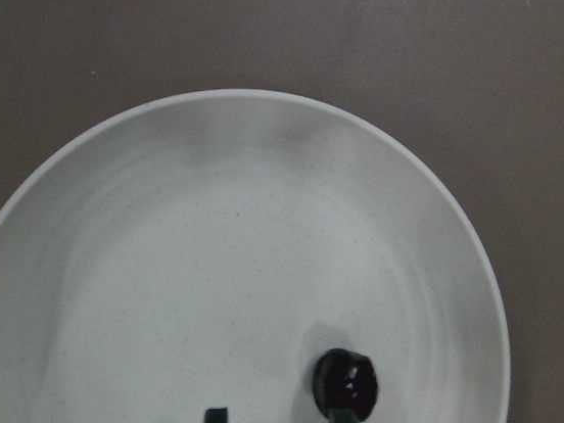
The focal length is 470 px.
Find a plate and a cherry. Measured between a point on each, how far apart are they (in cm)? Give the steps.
Plate: at (217, 187), depth ≈ 19.1 cm
Cherry: at (347, 382), depth ≈ 17.3 cm
Gap across the image ≈ 8.6 cm
Depth gap = 19.1 - 17.3 = 1.8 cm
Total distance = √(gap across the image² + depth gap²) = √(8.6² + 1.8²) = 8.8 cm
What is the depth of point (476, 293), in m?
0.177
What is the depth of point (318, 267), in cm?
19.2
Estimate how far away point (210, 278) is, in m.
0.188
